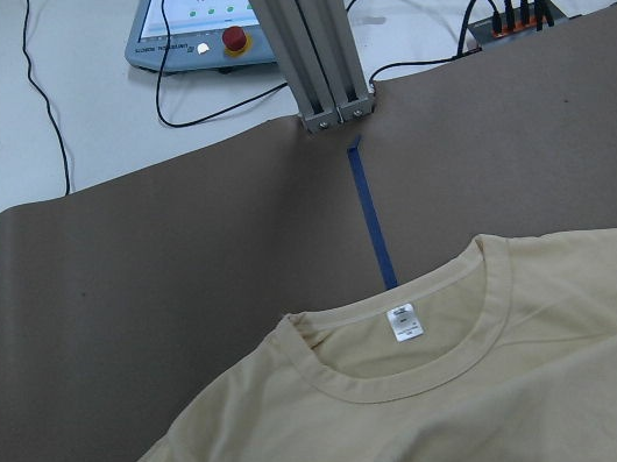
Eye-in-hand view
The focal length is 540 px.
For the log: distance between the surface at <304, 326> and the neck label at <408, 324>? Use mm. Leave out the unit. 83
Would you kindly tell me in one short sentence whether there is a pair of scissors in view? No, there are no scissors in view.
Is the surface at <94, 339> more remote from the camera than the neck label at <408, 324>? Yes.
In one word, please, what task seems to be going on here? Folding
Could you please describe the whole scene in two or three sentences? A cream-coloured, round-necked shirt lies on a dark brown surface, with a strip of blue tape running up from its collar towards a metal post. Behind the brown covering is a white surface with black cables, a control panel with a red button, and a device with several cables plugged in.
